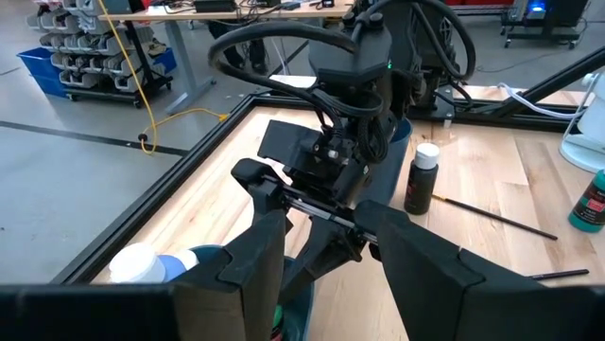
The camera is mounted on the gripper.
Q: If the slim blue bottle at 587,216 were spun around to face directly toward the dark paint bottle at 423,167, which side of the picture would it be facing, right or left?
A: Left
Q: If the goal is to get the slim blue bottle at 587,216 nearer the photo's vertical midline, should I tap its right or left side?
A: Right
